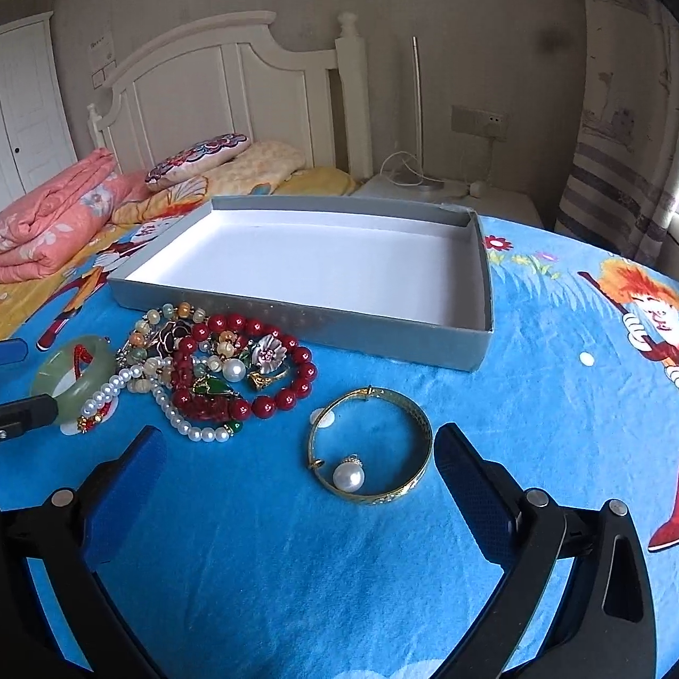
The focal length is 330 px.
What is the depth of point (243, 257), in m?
0.29
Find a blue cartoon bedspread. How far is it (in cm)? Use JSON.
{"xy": [242, 569], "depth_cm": 11.2}
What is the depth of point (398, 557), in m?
0.11
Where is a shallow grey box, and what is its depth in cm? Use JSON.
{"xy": [331, 271], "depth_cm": 25.7}
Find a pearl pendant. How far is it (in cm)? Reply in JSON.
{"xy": [349, 475], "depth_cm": 13.0}
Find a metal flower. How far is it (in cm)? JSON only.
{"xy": [269, 353], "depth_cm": 18.3}
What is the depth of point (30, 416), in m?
0.13
